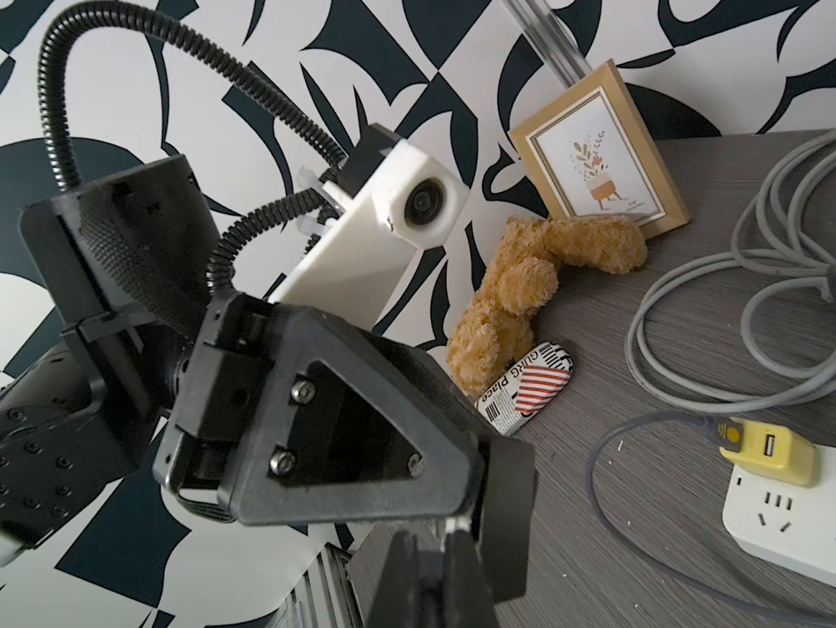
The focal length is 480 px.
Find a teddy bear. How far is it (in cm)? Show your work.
Position in the image: (601, 242)
Edges: (447, 344), (608, 214)
Apparent size = √((608 − 447)² + (344 − 214)²) = 207 px
Real size ≈ 24.3 cm
Depth = focal length × real size ÷ apparent size = 480 × 24.3 ÷ 207 = 56.3 cm
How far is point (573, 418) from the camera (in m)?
0.52
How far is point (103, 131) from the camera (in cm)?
51.6
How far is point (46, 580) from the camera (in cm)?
57.1
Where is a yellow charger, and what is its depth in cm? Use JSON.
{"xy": [773, 455], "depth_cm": 29.2}
